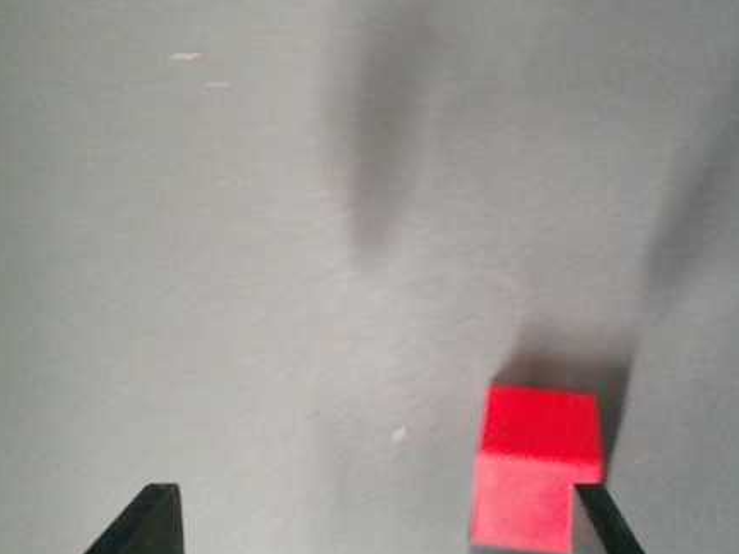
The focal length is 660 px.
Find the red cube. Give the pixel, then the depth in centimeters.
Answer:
(539, 459), 17.6 centimeters

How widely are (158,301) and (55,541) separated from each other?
0.137m

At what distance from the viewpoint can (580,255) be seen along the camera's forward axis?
19.0 cm

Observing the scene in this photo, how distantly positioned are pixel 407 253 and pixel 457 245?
0.051 ft

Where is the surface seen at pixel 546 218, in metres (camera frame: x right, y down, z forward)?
(0.051, -0.017, 0.188)

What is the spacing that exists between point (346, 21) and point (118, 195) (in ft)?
0.303

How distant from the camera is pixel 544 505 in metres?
0.176

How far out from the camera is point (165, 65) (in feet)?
0.634

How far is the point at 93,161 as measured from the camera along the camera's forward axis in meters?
0.211

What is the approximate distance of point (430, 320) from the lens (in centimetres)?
21.0

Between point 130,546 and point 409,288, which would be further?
point 409,288

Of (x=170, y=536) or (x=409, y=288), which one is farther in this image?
(x=409, y=288)

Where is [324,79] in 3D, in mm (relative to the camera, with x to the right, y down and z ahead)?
(-13, -55, 186)

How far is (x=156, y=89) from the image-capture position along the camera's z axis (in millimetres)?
197

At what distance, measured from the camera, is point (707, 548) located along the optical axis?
0.222 metres

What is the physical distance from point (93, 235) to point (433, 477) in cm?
14.2

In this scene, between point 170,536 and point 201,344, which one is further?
point 201,344

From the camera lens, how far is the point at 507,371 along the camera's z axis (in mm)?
211
